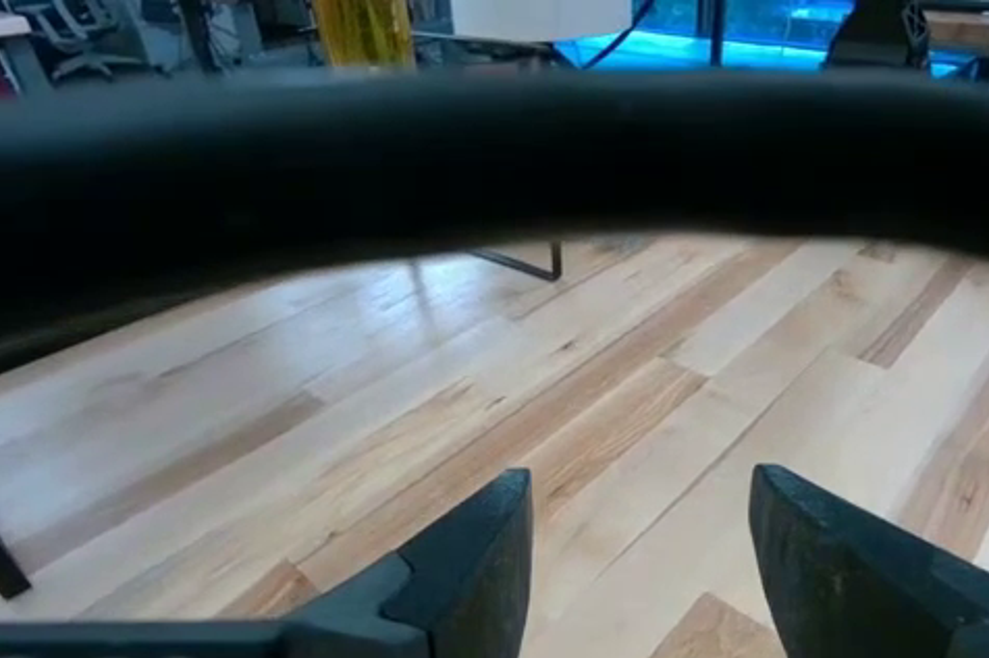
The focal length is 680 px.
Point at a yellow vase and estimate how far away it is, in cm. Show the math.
Pixel: (370, 42)
Edge pixels: (321, 33), (410, 33)
Span in the image = 410 - 321 = 89 px
True span ≈ 5.9 cm
Distance = focal length * true span / span in the image = 680 * 5.9 / 89 = 45.1 cm
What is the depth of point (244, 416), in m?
0.429
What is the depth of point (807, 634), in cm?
8.5
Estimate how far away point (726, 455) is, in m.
0.384
